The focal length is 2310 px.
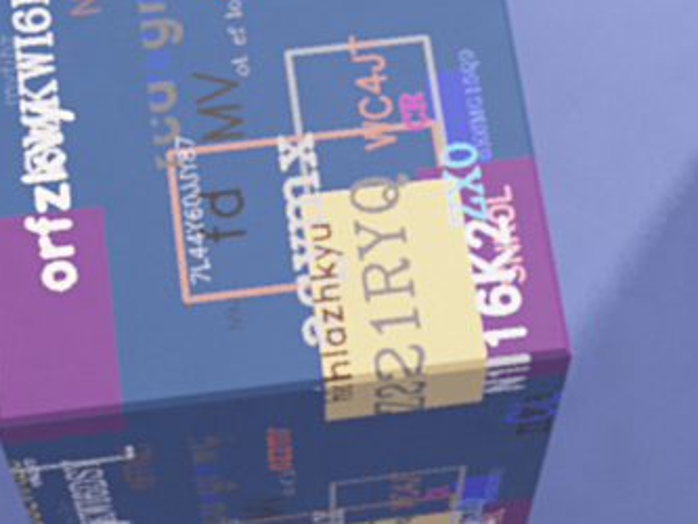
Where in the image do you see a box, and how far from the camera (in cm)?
(254, 210), 26.1 cm

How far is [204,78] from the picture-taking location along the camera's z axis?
0.878 feet

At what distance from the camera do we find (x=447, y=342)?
10.03 inches

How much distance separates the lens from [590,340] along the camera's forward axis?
44.1cm

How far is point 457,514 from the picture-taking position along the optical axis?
30.5cm
